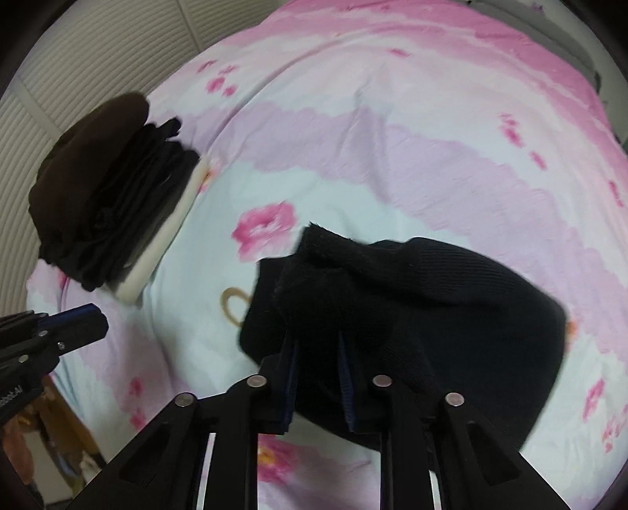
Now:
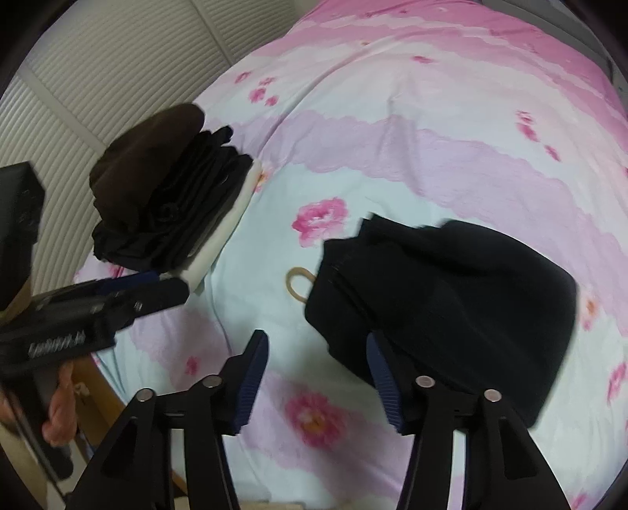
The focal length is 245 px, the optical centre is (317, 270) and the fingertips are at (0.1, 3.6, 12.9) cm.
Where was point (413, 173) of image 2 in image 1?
[377, 175]
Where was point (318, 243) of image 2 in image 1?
[257, 258]
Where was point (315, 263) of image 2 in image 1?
[251, 285]
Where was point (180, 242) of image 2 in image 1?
[116, 251]
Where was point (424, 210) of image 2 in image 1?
[387, 220]
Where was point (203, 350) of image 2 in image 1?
[145, 370]
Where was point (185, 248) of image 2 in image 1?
[121, 258]
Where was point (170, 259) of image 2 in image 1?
[104, 272]
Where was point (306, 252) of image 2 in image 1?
[244, 269]
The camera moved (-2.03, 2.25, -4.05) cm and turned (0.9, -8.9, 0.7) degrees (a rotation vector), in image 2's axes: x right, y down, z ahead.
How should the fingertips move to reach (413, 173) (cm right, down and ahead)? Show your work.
In image 1: (377, 175)
Lens distortion: too large to triangulate
Depth ~ 27.7 cm
Right of the camera ~ 12.3 cm
Down from the camera ~ -12.4 cm
Offset = (right, down, depth) - fingertips = (12.3, -12.4, 27.7) - (0.1, 3.6, 12.9) = (12.2, -16.0, 14.8) cm
Between the fingers? no
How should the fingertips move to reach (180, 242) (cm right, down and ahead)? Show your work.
In image 1: (116, 251)
Lens distortion: large, but it has little effect on this depth
Corrected for the turn = (116, 251) rotated by (-0.9, 8.9, -0.7) degrees = (173, 259)
Parallax in y = 259 - 242 = 17 px
Pixels from centre = 259 - 270 = -11 px
Depth = (focal length * move down - pixels from centre * move ahead) / parallax = (245 * 2.25 - (-11) * (-4.05)) / 17 = (551.25 - 44.55) / 17 = 506.7 / 17 = 29.8 cm
Right of the camera ~ -18.8 cm
Down from the camera ~ -3.9 cm
Offset = (right, down, depth) - fingertips = (-18.8, -3.9, 29.8) - (0.1, 3.6, 12.9) = (-18.9, -7.5, 16.9) cm
Between the fingers? no
